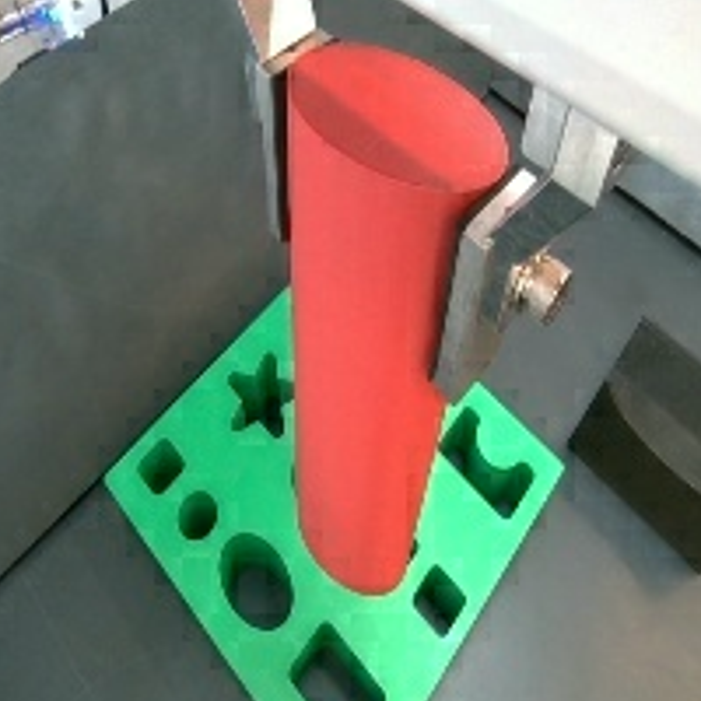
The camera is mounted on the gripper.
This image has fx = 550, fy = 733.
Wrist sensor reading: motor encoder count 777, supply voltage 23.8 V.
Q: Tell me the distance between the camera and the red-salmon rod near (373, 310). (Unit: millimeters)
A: roughly 138 mm
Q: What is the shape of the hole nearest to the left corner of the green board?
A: The hole is roughly square with rounded corners.
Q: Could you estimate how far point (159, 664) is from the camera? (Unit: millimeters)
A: roughly 364 mm
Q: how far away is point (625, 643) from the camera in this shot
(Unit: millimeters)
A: roughly 383 mm
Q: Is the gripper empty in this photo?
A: No, it is not.
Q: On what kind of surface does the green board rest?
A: A dark grey, flat surface.
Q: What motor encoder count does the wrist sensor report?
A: 777 counts.
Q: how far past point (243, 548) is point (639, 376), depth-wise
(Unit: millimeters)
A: roughly 101 mm
